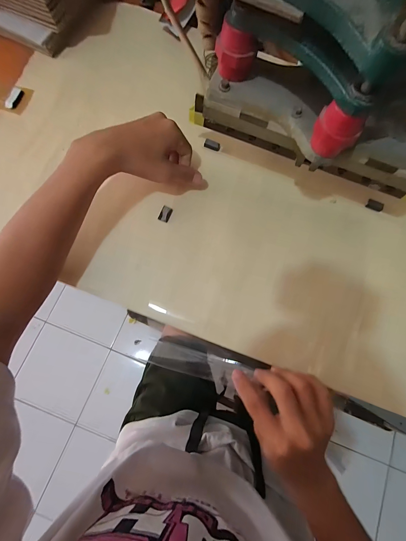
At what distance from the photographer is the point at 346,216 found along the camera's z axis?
0.389 meters

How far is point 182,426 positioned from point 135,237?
1.252 feet

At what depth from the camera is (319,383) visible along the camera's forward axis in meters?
0.295

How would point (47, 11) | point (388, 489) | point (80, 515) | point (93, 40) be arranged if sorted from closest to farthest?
point (80, 515) → point (47, 11) → point (93, 40) → point (388, 489)

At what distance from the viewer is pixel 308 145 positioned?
0.262 meters

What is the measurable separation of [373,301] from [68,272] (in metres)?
0.408

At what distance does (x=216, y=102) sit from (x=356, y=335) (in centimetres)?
33.3

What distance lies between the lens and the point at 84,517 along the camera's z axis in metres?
0.234

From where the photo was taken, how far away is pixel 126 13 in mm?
448

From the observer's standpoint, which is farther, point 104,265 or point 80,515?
point 104,265

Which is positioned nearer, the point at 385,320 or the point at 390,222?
the point at 385,320

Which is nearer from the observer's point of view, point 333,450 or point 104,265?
point 104,265

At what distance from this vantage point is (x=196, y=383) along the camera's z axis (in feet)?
1.812

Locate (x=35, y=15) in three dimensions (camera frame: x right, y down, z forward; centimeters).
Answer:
(-25.4, -38.8, 39.7)

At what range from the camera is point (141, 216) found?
36.8 cm

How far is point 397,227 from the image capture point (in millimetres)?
389

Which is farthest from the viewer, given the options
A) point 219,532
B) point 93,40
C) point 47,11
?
point 93,40

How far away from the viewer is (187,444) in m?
0.471

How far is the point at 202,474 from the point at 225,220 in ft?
1.203

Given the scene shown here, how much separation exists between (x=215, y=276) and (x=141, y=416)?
0.390 m

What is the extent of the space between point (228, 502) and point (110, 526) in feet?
0.577

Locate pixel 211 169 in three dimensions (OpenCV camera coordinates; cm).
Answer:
(1.2, -15.4, 39.8)

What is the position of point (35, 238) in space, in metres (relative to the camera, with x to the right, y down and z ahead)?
(-0.180, -0.034, 0.280)
